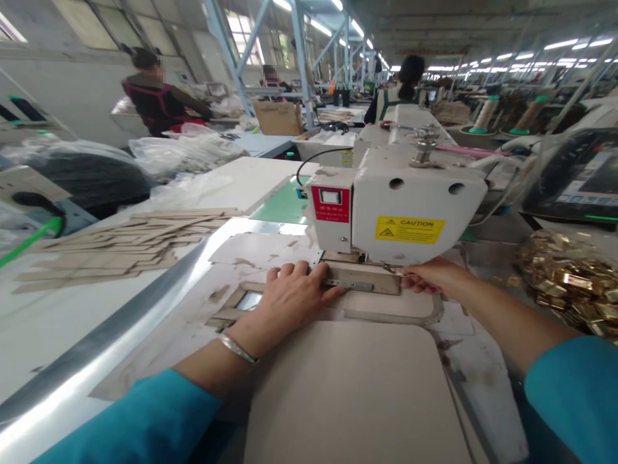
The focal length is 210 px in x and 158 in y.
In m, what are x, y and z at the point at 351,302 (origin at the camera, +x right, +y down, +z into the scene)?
(0.068, 0.147, 0.312)

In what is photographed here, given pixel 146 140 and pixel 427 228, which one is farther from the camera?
pixel 146 140

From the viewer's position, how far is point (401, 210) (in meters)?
0.174

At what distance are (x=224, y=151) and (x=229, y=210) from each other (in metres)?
0.651

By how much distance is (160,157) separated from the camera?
3.085 feet

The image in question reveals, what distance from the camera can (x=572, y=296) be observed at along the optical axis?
24.3cm

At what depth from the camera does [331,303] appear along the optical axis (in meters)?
0.310

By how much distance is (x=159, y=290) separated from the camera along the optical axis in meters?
0.446

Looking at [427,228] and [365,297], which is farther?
[365,297]

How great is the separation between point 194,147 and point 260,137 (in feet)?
2.674

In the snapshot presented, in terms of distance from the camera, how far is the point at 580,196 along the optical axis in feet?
0.668

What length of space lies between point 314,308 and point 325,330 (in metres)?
0.038

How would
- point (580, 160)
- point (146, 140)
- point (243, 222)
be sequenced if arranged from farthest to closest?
point (146, 140) > point (243, 222) > point (580, 160)

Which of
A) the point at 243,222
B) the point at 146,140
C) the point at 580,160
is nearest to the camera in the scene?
the point at 580,160

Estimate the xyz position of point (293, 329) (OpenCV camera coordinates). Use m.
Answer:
(-0.017, 0.155, 0.254)

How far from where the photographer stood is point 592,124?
0.319 m

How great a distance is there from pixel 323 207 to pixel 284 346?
0.227 metres

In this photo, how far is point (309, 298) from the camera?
0.916ft

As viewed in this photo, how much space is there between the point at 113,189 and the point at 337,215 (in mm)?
897

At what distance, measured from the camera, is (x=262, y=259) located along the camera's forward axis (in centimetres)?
42.2

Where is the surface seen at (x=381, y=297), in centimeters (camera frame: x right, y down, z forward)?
(11.6, 14.0, 30.7)

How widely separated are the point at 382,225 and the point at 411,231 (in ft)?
0.097

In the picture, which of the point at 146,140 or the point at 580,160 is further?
the point at 146,140
